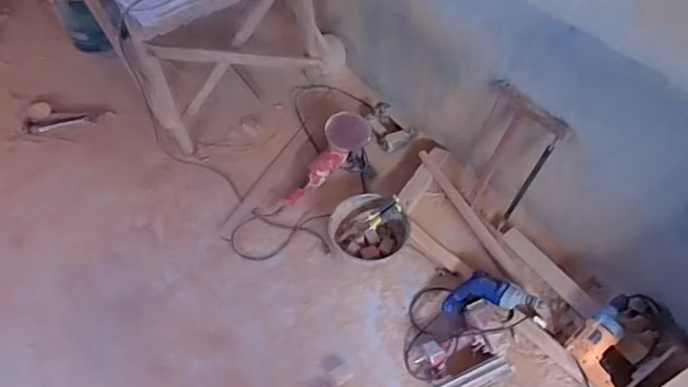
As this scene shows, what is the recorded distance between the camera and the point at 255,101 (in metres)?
2.167

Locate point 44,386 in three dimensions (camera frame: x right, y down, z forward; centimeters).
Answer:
(-87.5, 56.4, 148.3)

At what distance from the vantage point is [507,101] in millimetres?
1523

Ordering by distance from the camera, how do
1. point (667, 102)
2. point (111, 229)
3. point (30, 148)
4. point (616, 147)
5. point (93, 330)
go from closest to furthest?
point (667, 102) < point (616, 147) < point (93, 330) < point (111, 229) < point (30, 148)

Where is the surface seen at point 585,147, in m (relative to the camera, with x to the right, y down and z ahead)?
(0.716, -0.135, 1.504)

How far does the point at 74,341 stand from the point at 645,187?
5.665ft

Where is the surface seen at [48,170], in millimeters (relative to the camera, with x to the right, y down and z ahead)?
(-1139, -90, 1957)

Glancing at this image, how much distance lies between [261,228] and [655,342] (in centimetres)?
125.6

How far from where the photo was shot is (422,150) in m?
1.899

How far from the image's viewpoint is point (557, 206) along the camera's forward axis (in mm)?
1722

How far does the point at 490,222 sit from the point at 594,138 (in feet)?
1.518

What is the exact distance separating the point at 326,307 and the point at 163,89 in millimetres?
925

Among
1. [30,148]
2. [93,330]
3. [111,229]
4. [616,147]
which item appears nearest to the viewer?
[616,147]

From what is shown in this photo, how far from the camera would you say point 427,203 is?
1850 millimetres

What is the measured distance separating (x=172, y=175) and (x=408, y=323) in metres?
1.046

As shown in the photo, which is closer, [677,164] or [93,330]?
[677,164]

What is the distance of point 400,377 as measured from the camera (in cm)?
150.4

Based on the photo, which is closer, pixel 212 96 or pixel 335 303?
pixel 335 303

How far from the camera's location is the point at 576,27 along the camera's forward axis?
1251mm

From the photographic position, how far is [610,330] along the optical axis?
4.492ft

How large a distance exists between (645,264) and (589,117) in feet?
1.560

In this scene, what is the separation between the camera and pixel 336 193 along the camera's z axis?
1901 millimetres
